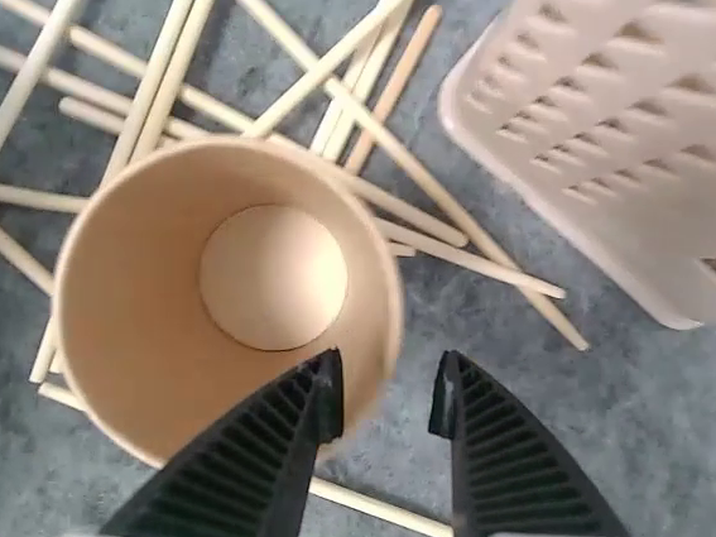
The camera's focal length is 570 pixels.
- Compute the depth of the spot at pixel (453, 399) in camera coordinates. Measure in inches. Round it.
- Somewhere near 5 inches.
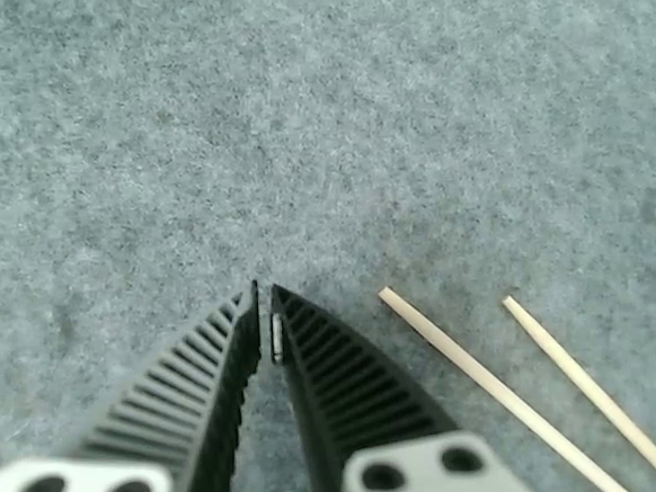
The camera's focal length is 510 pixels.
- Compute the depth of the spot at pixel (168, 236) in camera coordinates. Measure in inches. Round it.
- Somewhere near 6 inches.
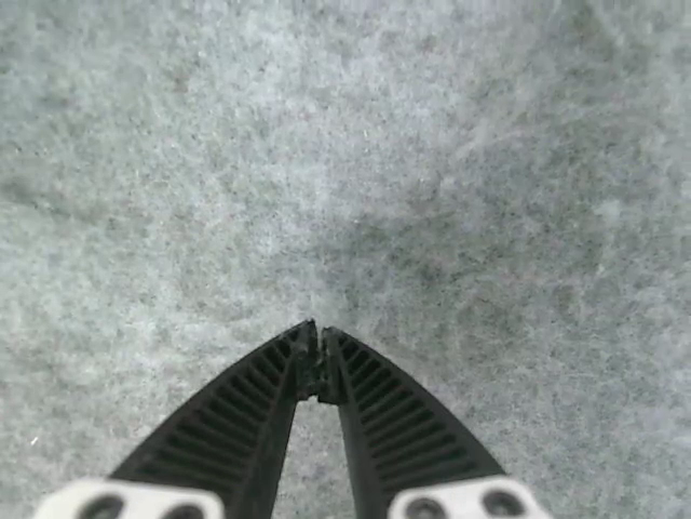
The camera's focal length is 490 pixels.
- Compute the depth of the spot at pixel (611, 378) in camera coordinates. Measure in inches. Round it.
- Somewhere near 6 inches.
